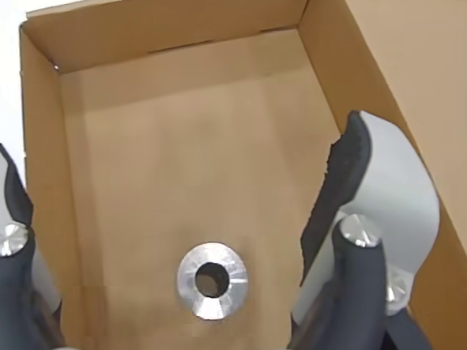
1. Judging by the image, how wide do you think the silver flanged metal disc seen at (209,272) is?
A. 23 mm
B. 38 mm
B
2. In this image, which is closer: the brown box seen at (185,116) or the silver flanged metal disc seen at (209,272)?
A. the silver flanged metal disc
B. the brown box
A
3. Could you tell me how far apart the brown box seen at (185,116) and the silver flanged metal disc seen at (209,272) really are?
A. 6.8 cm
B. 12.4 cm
B
